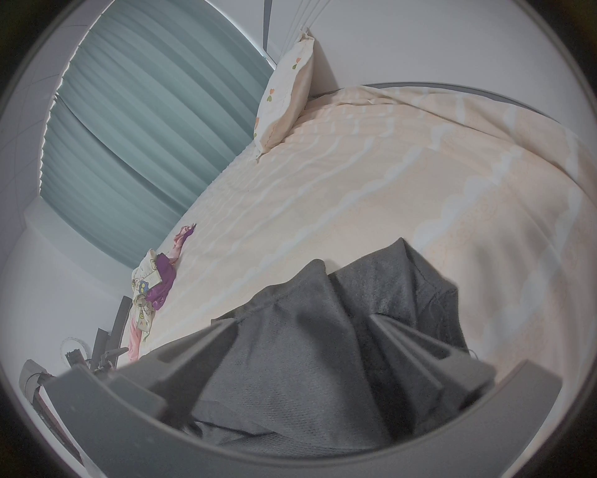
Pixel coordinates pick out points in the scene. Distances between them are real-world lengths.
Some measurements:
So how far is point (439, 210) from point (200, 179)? 1763 millimeters
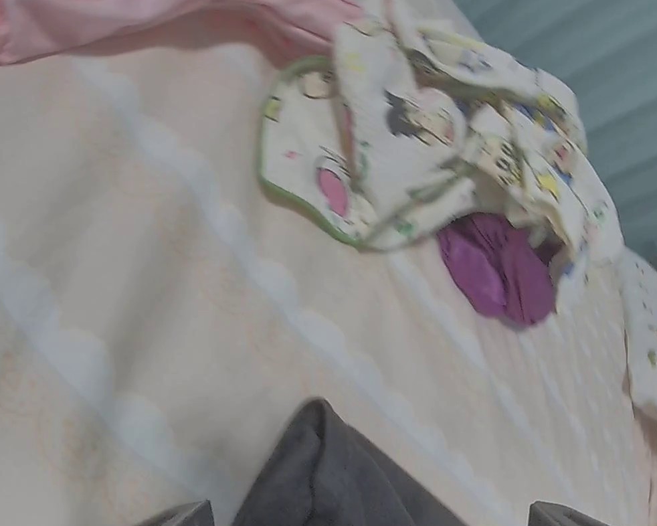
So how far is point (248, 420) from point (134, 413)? 41 millimeters
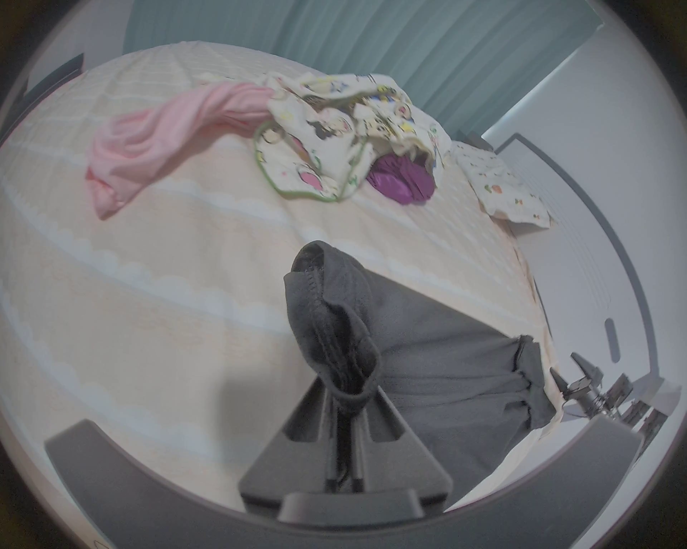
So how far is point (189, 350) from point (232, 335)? 26 millimeters
